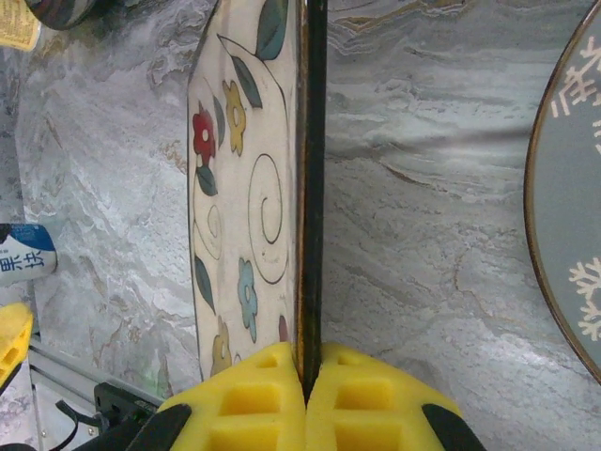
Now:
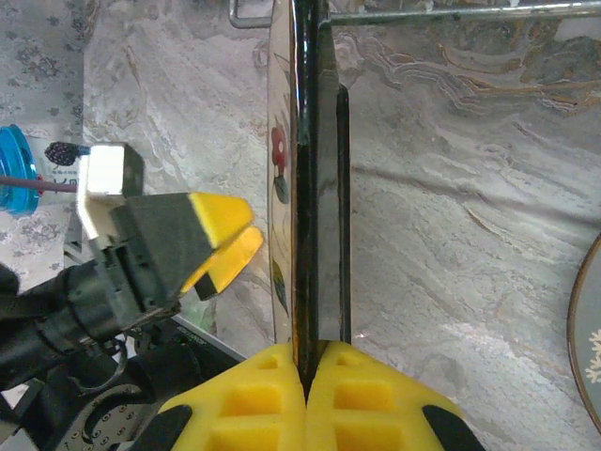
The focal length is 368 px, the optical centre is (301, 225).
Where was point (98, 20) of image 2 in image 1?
[20, 97]
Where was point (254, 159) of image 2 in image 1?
[169, 185]
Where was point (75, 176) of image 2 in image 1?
[7, 254]
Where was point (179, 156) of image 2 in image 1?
[105, 207]
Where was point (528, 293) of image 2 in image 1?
[484, 247]
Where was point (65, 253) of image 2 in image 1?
[30, 348]
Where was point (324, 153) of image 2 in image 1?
moved
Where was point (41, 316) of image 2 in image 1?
moved
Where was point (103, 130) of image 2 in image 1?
[40, 203]
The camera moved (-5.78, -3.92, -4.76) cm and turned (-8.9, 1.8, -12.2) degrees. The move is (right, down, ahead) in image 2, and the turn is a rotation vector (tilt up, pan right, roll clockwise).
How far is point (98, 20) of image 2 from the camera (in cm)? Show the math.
In image 1: (20, 97)
Lens distortion: small
Without the rotation = (20, 97) rotated by (8.9, -1.8, 12.2) degrees = (20, -42)
Disparity in x = 20 - 98 = -78 px
Pixels from centre = 20 - 301 = -281 px
Depth = (focal length * move right - pixels from centre * move ahead) / disparity = (368 * (-5.78) - (-281) * (-4.76)) / (-78) = (-2127.04 - 1337.56) / (-78) = -3464.6 / (-78) = 44.4 cm
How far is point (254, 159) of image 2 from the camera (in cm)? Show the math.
In image 1: (169, 185)
Lens distortion: small
Without the rotation = (169, 185) rotated by (8.9, -1.8, 12.2) degrees = (169, 95)
Disparity in x = 169 - 254 = -85 px
Pixels from centre = 169 - 301 = -132 px
Depth = (focal length * move right - pixels from centre * move ahead) / disparity = (368 * (-5.78) - (-132) * (-4.76)) / (-85) = (-2127.04 - 628.32) / (-85) = -2755.36 / (-85) = 32.4 cm
